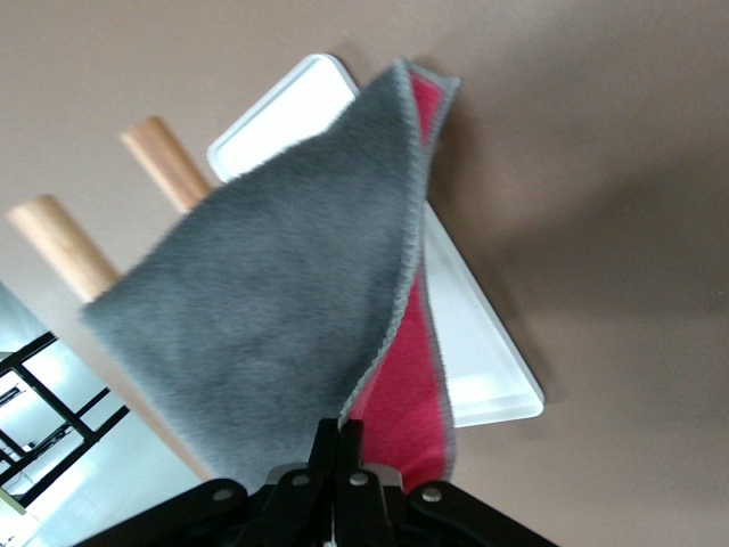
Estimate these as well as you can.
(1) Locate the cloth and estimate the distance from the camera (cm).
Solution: (284, 296), 15.6 cm
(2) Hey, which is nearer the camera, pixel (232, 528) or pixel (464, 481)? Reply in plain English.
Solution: Pixel (232, 528) is nearer the lens.
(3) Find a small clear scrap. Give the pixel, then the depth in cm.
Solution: I can't answer that: there isn't a small clear scrap in the photo.
